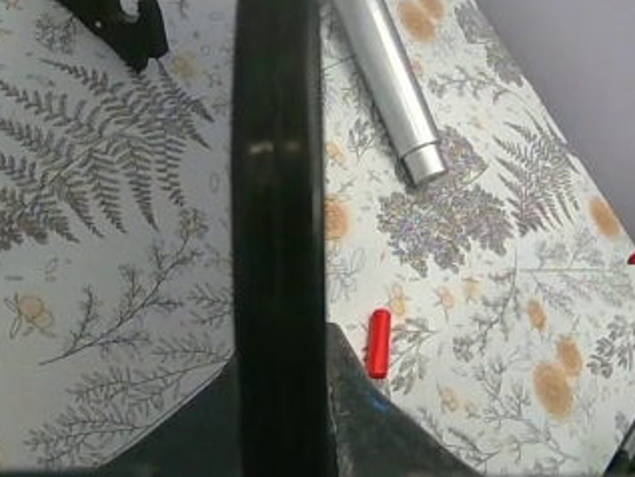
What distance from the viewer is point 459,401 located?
468mm

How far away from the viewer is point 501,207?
591 millimetres

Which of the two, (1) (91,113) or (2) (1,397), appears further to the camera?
(1) (91,113)

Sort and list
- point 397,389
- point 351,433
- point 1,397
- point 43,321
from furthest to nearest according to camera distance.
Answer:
1. point 397,389
2. point 43,321
3. point 1,397
4. point 351,433

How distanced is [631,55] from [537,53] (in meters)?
0.09

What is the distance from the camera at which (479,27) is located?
697 millimetres

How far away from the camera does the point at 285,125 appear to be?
66 millimetres

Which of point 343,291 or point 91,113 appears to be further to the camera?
point 343,291

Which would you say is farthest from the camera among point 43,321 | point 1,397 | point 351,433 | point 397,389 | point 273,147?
point 397,389

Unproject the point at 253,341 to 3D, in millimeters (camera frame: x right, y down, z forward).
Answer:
(-6, 9, 68)

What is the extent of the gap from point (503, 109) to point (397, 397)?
315 millimetres

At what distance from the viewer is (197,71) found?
1.476 ft

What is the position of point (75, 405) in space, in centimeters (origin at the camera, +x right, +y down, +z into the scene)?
(-10.0, 6.9, 32.1)

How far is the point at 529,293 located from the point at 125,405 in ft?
1.09

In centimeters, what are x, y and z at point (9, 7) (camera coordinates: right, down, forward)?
(-15.3, -11.4, 38.5)

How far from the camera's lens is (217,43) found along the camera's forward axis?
1.545 feet

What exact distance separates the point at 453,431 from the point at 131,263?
0.21 metres

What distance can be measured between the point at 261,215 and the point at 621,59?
0.71 m

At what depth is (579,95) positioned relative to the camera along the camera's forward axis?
0.73 meters

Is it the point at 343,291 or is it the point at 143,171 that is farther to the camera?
the point at 343,291

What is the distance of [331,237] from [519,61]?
0.39 metres

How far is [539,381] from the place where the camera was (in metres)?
0.53

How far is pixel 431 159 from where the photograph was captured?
0.52 m
